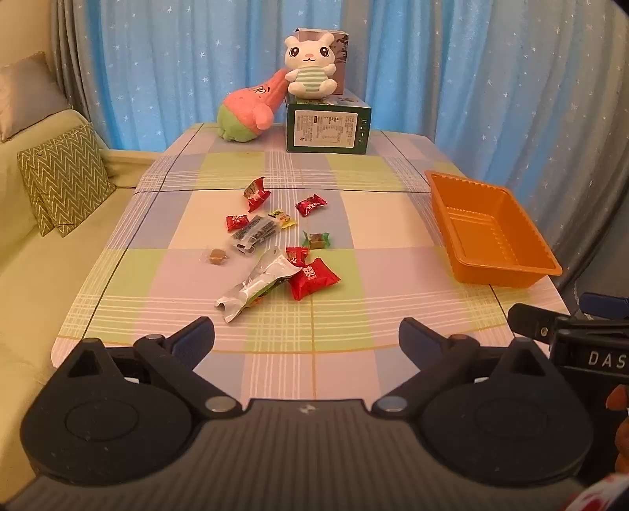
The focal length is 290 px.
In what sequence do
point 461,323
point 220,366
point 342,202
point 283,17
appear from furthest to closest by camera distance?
point 283,17, point 342,202, point 461,323, point 220,366

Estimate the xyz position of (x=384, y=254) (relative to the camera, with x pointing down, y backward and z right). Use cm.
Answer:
(0.9, -45.1, 12.2)

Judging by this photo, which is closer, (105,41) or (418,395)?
(418,395)

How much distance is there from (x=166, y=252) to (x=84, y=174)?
0.967 metres

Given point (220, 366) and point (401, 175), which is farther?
point (401, 175)

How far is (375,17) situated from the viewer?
698 mm

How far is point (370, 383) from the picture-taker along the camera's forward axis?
11.48 inches

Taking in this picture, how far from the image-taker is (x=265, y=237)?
17.62 inches

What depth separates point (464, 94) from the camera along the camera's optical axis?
0.831 meters

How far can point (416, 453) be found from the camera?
4.3 centimetres

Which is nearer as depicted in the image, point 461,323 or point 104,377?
point 104,377

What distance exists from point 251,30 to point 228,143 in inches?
20.14

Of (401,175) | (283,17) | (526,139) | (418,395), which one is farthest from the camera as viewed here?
(526,139)

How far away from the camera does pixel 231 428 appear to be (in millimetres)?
51

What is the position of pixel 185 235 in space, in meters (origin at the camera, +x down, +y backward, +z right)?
(-0.022, -0.455, -0.199)

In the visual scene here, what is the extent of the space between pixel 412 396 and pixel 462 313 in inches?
14.33

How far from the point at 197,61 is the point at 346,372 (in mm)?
1138

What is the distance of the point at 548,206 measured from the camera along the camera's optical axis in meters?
0.941

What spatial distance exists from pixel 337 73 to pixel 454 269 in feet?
1.979

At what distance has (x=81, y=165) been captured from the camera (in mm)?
942

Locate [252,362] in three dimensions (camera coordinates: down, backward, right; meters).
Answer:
(0.126, -0.304, -0.060)

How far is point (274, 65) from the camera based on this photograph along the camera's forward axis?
0.913m

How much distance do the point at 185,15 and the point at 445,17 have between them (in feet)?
3.066
